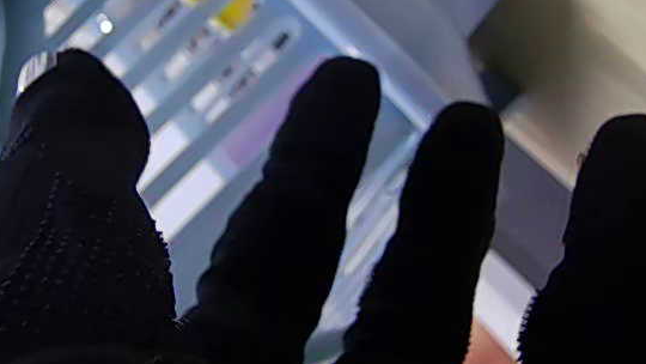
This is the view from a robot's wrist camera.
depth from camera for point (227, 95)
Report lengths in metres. About 0.236 m.
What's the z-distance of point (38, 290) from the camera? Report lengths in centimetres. About 7.6 cm.
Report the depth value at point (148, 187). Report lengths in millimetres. About 235 mm.
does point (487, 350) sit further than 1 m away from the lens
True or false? False.
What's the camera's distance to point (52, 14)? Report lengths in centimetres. About 26.2 cm.
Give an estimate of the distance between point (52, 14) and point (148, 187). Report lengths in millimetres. About 89 mm.
